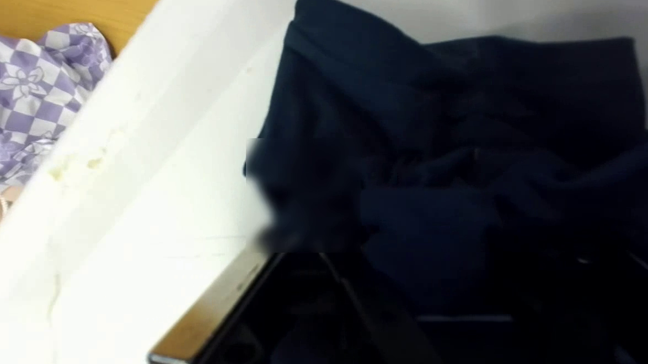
1. Is the surface at 84,74 nearer than 20 inches to the camera or not? (yes/no)
Yes.
2. Is the surface at 48,343 nearer than 4 inches to the camera or not? (yes/no)
No.
3. Is the surface at 193,85 nearer than 10 inches to the camera or not? (yes/no)
Yes.
